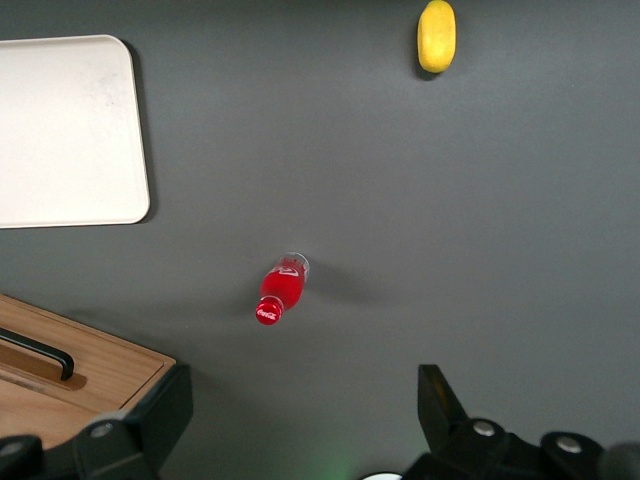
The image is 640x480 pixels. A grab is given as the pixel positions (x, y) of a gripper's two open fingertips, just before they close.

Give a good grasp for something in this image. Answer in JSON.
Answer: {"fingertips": [[253, 295], [291, 314]]}

